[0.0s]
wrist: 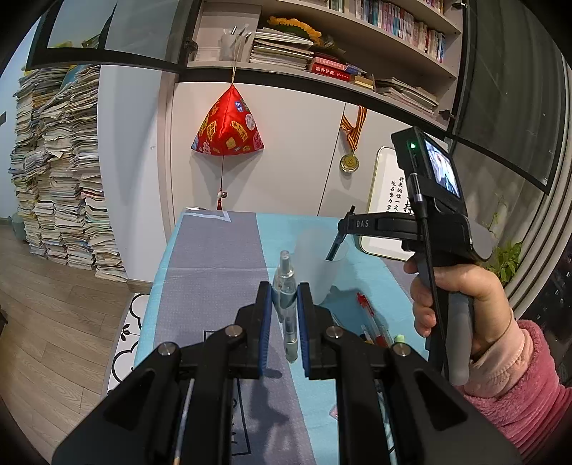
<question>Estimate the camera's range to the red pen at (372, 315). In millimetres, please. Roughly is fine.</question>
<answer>314mm.</answer>
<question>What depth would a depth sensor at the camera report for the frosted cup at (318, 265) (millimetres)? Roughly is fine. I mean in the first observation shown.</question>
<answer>275mm.</answer>
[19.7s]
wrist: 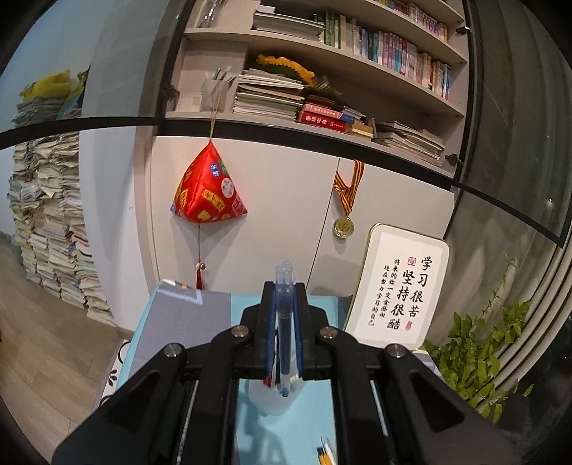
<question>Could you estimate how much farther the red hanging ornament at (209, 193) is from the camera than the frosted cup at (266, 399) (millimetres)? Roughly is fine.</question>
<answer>225mm.</answer>
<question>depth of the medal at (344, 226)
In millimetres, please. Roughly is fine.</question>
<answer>643mm.</answer>
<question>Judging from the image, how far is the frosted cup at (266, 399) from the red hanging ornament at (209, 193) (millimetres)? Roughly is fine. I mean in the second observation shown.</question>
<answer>392mm.</answer>
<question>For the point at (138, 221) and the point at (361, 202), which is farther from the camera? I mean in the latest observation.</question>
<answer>The point at (361, 202).</answer>
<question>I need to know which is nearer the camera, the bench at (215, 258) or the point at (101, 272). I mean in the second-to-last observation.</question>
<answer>The bench at (215, 258).</answer>
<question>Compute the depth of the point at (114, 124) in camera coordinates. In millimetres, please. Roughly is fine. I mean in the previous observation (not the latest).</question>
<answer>428mm.</answer>
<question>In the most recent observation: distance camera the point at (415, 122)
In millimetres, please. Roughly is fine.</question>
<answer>781mm.</answer>
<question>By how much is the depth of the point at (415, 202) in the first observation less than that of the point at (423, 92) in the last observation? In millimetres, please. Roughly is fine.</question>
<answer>395mm.</answer>
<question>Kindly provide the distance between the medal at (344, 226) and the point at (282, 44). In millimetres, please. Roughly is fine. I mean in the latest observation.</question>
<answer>586mm.</answer>
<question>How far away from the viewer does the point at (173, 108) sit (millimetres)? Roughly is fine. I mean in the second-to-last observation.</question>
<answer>505mm.</answer>
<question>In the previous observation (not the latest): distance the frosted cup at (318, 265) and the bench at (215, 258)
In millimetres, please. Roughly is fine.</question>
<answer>187mm.</answer>
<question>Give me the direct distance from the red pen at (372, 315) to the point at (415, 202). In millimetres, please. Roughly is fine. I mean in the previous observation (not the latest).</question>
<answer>239mm.</answer>
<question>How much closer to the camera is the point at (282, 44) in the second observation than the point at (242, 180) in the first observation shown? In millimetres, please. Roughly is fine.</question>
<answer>220mm.</answer>
